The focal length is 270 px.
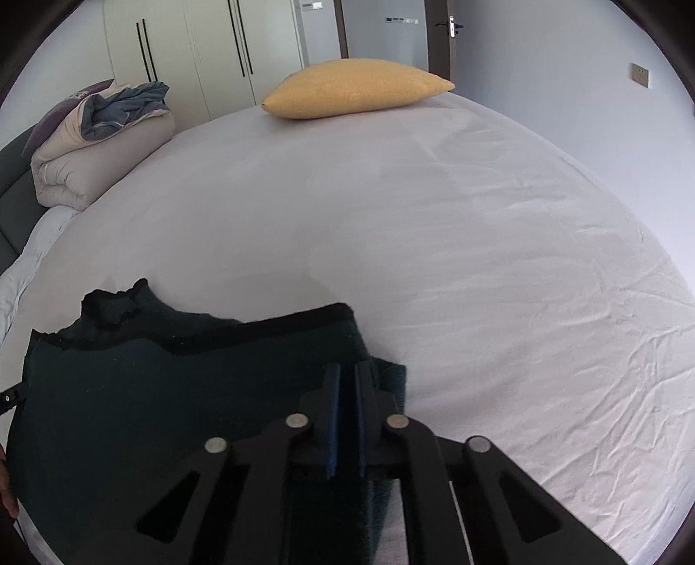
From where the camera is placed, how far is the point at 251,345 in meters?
0.14

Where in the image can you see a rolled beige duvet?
[100, 147]

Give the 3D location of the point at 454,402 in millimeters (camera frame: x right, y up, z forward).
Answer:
(54, -55, 128)

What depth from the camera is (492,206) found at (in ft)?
0.76

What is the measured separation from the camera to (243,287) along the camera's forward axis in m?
0.20

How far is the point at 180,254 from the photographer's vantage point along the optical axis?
24.8 cm

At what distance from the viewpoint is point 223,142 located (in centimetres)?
54.1

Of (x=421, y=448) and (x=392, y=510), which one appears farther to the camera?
(x=392, y=510)

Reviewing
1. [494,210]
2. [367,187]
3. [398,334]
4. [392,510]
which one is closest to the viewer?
[392,510]

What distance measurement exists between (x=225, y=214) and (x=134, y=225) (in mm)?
230

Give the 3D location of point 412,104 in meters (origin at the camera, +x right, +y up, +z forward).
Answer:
(0.151, 0.481, 0.523)

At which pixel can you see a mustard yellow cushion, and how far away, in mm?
(356, 88), 443 mm

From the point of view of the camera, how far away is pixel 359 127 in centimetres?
42.4

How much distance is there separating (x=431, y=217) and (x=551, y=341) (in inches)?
5.82

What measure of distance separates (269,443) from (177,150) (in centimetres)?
99.0

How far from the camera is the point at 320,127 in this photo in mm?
460

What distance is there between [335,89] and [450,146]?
0.964 feet

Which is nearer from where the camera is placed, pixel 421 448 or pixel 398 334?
pixel 421 448

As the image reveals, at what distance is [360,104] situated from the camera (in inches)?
18.63
